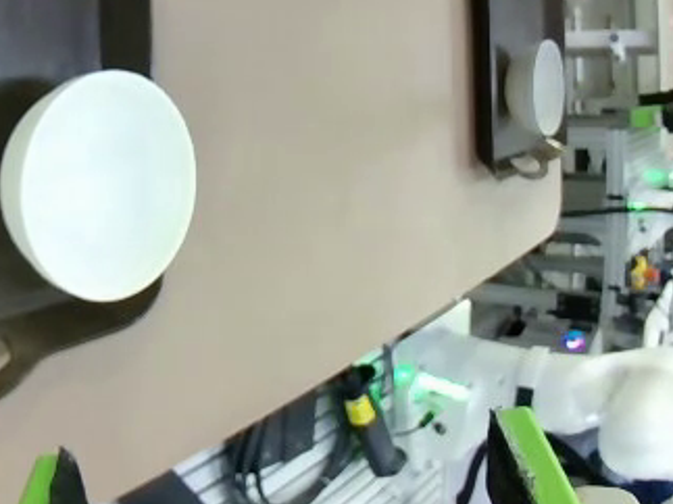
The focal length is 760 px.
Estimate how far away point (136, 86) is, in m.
0.372
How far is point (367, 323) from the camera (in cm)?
66.2
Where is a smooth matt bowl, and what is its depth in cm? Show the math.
Location: (96, 184)
Edges: (97, 73), (97, 300)
Span in the image = 300 - 73 = 227 px
Physical span ≈ 10.9 cm
Distance = focal length · physical span / span in the image = 760 · 10.9 / 227 = 36.5 cm
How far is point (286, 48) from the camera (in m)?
0.555
